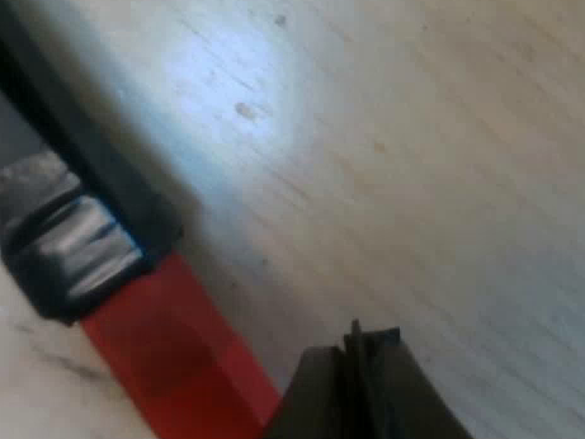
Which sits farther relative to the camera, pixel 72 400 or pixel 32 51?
pixel 72 400

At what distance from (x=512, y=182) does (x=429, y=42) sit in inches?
1.36

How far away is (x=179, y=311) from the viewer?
0.153 metres

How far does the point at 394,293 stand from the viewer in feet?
0.564

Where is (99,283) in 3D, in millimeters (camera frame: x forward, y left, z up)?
(147, 36, -12)

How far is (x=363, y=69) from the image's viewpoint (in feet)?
0.531

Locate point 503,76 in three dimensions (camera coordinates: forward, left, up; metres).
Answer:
(0.160, -0.044, 0.030)

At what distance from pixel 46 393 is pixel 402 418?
120 mm

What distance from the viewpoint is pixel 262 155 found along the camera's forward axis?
0.167 metres

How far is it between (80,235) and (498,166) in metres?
0.086

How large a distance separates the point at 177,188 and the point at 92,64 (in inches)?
1.21

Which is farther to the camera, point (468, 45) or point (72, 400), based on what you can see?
point (72, 400)

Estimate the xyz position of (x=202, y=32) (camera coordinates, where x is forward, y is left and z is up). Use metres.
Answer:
(0.162, 0.018, 0.038)

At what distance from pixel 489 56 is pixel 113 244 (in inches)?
3.31

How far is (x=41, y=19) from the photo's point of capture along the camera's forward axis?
0.164 m

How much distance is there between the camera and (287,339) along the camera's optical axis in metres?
0.176

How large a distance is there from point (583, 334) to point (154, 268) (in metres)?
0.095

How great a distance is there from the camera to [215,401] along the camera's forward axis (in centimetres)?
15.4

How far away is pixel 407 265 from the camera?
0.170 metres

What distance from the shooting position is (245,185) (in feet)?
0.554
